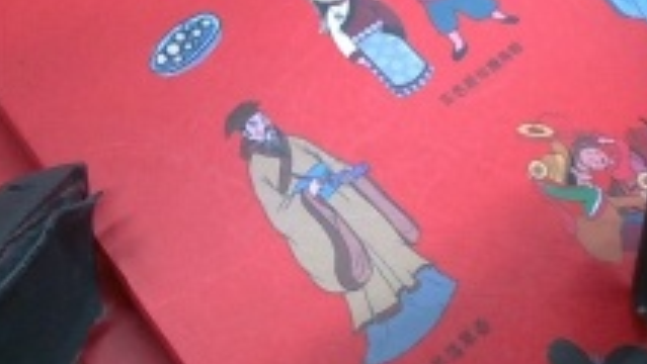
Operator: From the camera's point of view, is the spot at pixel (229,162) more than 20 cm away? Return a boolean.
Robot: false
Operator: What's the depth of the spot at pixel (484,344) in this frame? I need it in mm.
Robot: roughly 92 mm
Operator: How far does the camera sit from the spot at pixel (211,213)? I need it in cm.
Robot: roughly 9.4 cm
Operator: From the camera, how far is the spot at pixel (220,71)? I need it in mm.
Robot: roughly 104 mm
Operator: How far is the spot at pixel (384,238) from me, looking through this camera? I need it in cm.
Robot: roughly 9.6 cm
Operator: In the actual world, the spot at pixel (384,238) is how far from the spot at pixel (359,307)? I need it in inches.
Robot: roughly 0.4 in
